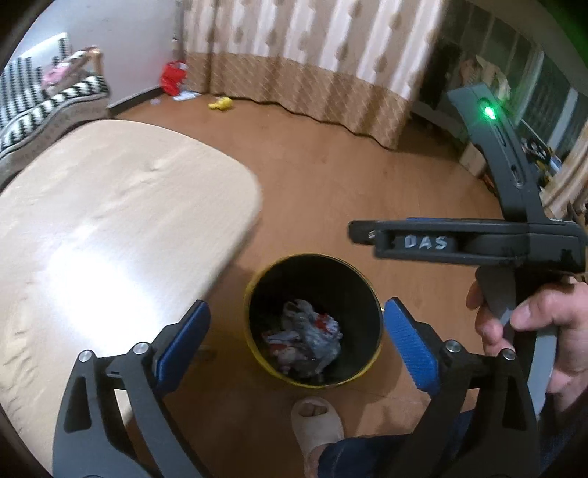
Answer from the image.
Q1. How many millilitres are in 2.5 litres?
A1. 2500 millilitres

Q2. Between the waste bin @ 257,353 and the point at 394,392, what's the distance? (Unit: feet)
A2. A string stretched from the waste bin @ 257,353 to the point at 394,392 would measure 1.6 ft.

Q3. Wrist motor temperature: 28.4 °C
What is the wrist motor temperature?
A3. The wrist motor temperature is 28.4 °C.

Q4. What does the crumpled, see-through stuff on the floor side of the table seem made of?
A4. It seems to be made of thin clear plastic.

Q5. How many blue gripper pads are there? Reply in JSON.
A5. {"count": 2}

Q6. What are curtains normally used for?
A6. They are used to cover windows or openings for privacy and to block light.

